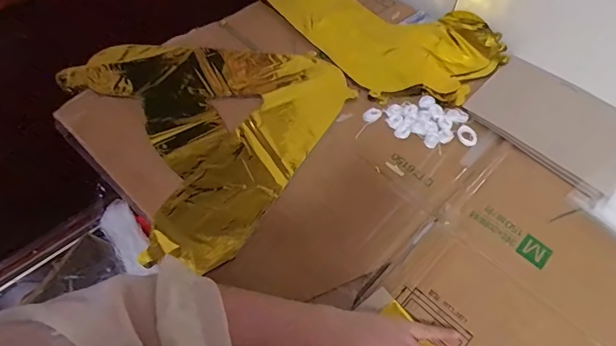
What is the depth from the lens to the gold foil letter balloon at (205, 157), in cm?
59.1
